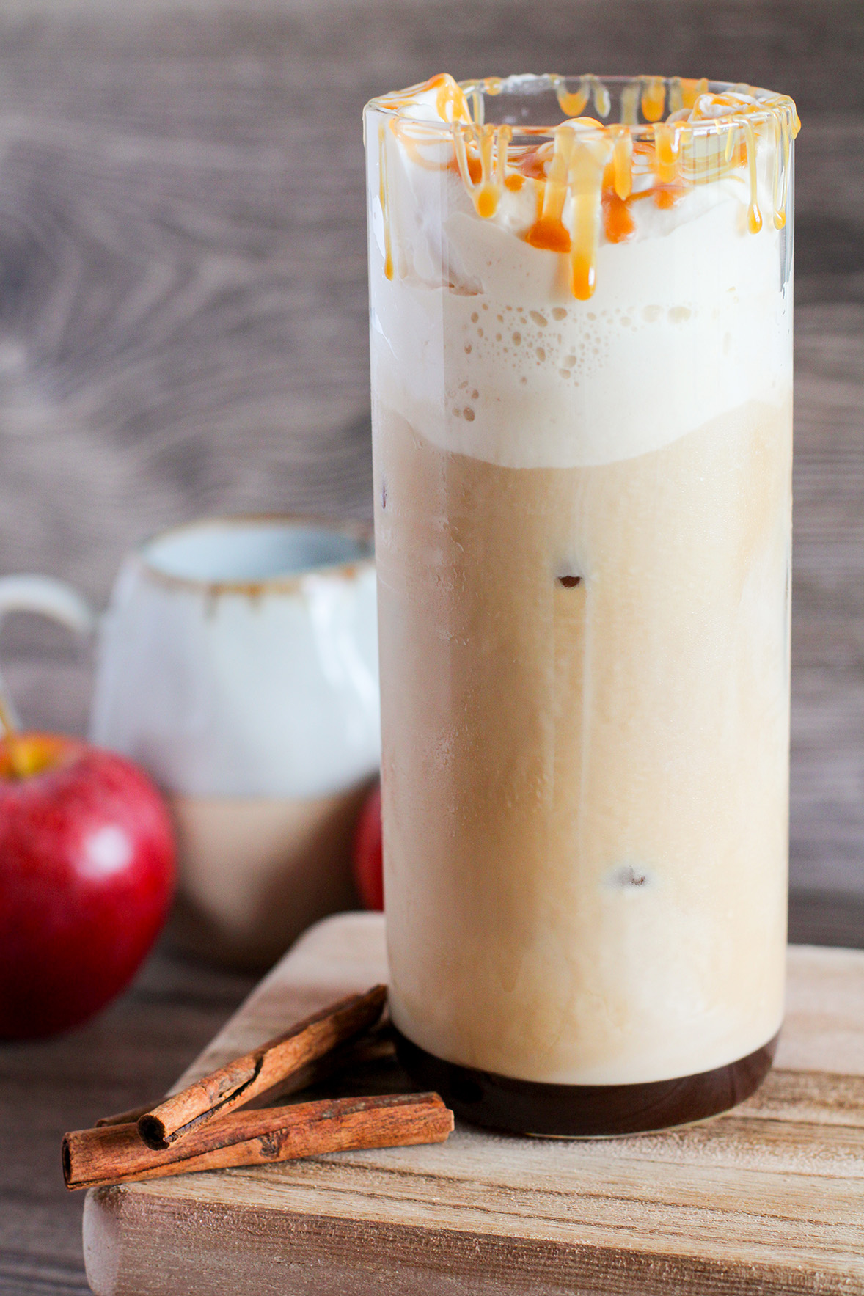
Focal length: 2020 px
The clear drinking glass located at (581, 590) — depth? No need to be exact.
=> about 290 millimetres
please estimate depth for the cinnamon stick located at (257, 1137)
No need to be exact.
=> about 310 millimetres
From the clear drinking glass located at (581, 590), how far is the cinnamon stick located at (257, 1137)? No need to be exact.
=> about 98 millimetres
